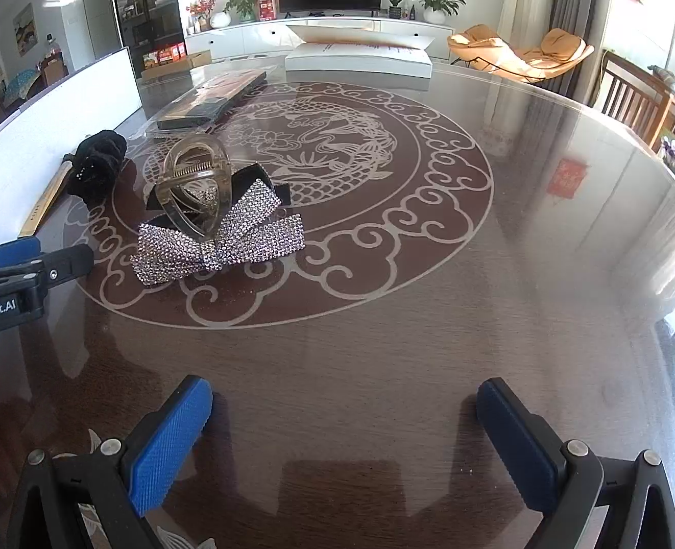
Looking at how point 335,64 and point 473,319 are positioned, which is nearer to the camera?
point 473,319

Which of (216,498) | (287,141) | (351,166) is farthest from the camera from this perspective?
(287,141)

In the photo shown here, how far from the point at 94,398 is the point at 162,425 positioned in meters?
0.076

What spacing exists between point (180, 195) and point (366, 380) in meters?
0.118

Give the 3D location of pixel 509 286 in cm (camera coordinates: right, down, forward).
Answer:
(9.1, 0.5, 14.8)

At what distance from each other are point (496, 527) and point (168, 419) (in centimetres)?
12.3

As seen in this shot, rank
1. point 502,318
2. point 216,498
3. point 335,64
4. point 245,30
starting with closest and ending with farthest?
point 216,498 < point 502,318 < point 335,64 < point 245,30

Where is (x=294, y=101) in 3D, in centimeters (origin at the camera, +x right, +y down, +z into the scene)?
(-4.6, -18.4, 29.8)

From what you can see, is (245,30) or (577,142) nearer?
(577,142)

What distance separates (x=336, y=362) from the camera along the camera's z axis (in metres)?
0.125

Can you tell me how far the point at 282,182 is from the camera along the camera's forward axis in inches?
7.94

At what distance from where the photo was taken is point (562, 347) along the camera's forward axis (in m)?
0.125

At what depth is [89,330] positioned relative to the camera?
132 millimetres

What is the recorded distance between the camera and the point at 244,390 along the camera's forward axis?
0.117m

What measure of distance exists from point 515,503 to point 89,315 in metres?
0.228

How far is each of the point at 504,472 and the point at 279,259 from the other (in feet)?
0.471

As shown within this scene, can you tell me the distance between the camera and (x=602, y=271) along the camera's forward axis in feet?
0.510

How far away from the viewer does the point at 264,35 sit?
215.7 cm

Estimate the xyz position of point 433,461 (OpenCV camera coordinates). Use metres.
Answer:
(0.036, 0.070, 0.098)

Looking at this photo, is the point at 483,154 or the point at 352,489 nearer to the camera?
the point at 352,489

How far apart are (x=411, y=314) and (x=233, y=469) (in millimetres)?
100

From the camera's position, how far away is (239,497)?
90 millimetres

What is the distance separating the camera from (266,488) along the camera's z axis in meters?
0.093
